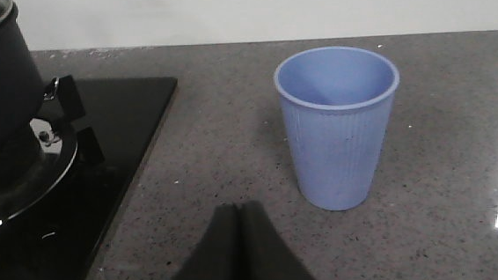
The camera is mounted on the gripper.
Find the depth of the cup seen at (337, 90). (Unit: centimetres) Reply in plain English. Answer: The cup seen at (337, 90) is at a depth of 32.4 centimetres.
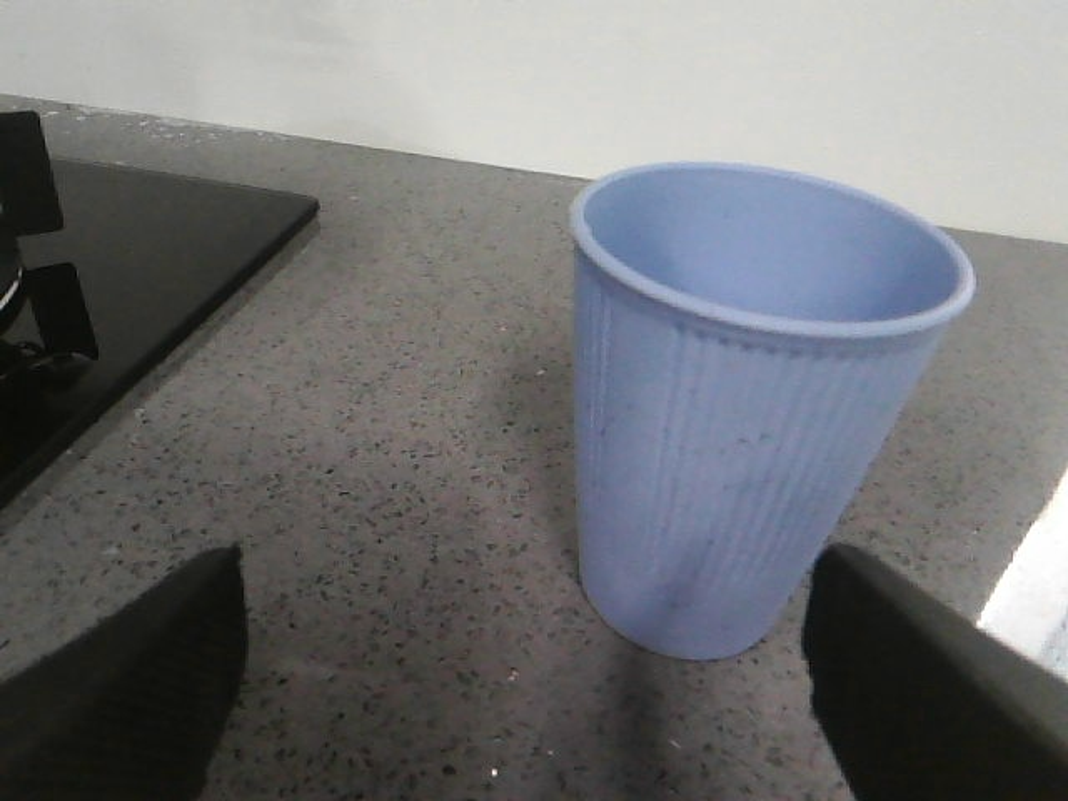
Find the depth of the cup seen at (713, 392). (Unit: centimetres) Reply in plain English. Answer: The cup seen at (713, 392) is at a depth of 15.2 centimetres.
